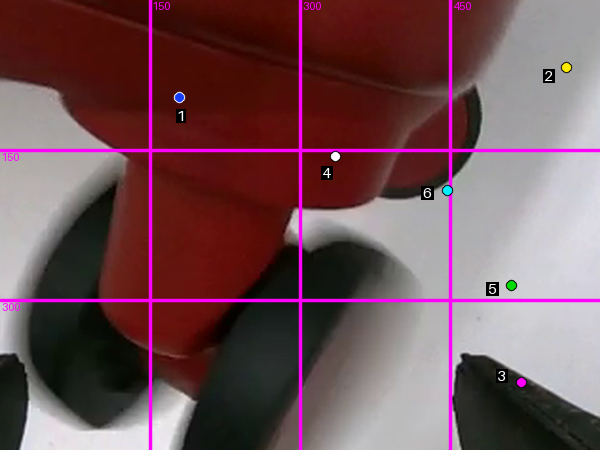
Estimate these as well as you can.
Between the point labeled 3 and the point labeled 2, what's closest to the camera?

the point labeled 3

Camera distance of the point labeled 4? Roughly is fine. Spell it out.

ten centimetres

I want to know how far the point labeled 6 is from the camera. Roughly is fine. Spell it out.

thirty-one centimetres

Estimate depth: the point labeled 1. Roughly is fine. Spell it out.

ten centimetres

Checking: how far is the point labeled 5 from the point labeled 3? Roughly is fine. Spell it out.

twenty-one centimetres

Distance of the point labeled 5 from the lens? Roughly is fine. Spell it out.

thirty-two centimetres

